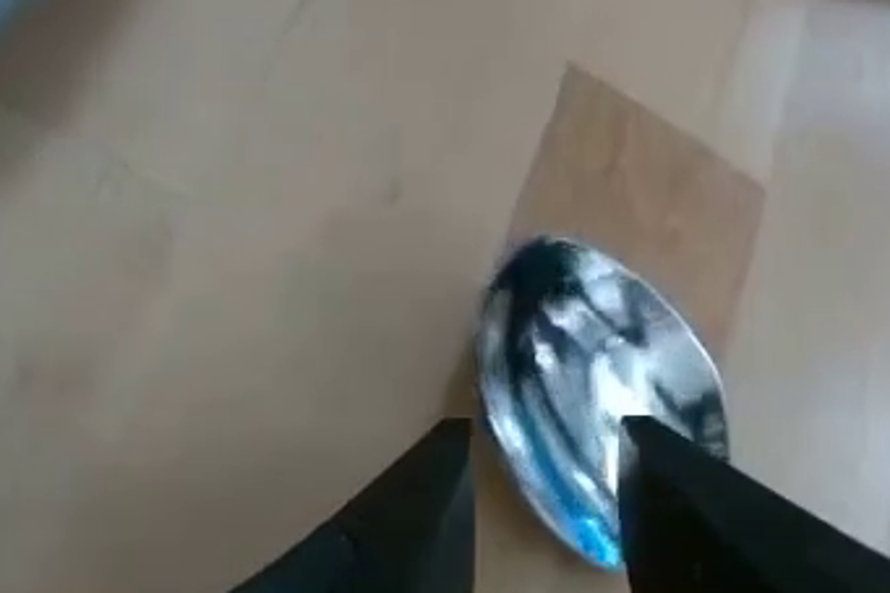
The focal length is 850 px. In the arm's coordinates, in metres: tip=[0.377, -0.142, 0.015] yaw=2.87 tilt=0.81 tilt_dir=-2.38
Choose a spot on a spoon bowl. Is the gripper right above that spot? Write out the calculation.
Spoon bowl: at (598, 374)
Going straight down, the gripper lands at: (520, 465)
Gap right in the picture ≈ 0.013 m
Gap up in the picture ≈ 0.014 m
Picture right, in the arm's axes = (cos(yaw), sin(yaw)) = (cos(2.87), sin(2.87)) = (-0.963, 0.268)
Picture up, in the arm's axes = (-sin(yaw), cos(yaw)) = (-0.268, -0.963)
Move = gap right × picture right + gap up × picture up = 0.013 × (-0.963, 0.268) + 0.014 × (-0.268, -0.963) = (-0.016, -0.010) m
Target = tip + move = (0.377, -0.142) + (-0.016, -0.010) = (0.361, -0.152) m
Length of the move = √((-0.016)² + (-0.010)²) = 0.019 m
Lined up (within 0.02 m)? 0.019 < 0.02, so yes
